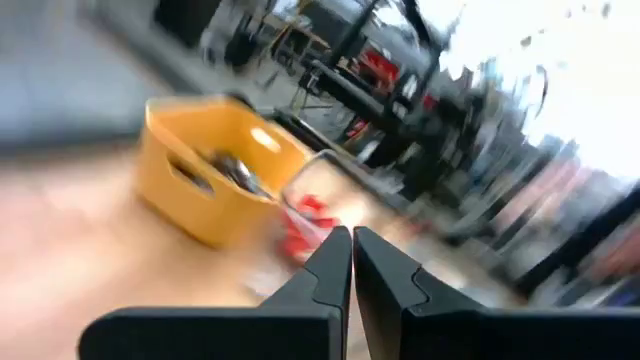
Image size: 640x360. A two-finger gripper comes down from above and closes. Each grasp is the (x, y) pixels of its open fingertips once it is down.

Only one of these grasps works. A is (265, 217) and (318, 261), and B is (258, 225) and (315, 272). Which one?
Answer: A

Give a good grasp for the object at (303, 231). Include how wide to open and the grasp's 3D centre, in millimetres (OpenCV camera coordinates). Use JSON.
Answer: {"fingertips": [[282, 211], [325, 245]], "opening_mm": 72, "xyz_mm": [-25, 59, 422]}

